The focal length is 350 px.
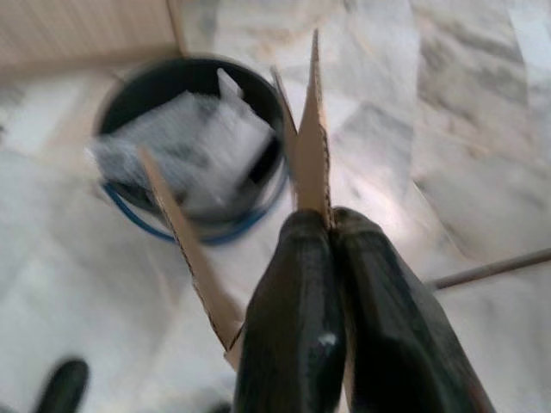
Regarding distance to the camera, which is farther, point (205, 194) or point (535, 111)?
point (535, 111)

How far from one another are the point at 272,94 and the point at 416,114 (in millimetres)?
519

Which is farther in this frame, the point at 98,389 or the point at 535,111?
the point at 535,111

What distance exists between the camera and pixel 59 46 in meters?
0.776

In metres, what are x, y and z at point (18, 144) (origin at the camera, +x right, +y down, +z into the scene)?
(-0.606, -0.144, 0.825)

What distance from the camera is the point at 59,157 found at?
819 mm

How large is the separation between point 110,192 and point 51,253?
34.3 centimetres

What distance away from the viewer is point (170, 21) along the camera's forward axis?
78.1cm

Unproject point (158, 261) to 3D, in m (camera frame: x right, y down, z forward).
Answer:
(-0.240, 0.117, 0.725)

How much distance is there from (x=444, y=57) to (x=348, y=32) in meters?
0.286

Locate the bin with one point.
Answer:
(141, 86)

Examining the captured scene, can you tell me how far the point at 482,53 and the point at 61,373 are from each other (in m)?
1.298

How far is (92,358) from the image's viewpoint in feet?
2.129

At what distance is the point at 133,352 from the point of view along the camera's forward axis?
657mm

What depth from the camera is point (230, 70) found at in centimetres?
58.1

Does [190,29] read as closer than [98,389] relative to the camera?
No

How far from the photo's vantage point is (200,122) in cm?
59.2

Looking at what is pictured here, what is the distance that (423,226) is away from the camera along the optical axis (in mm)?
813
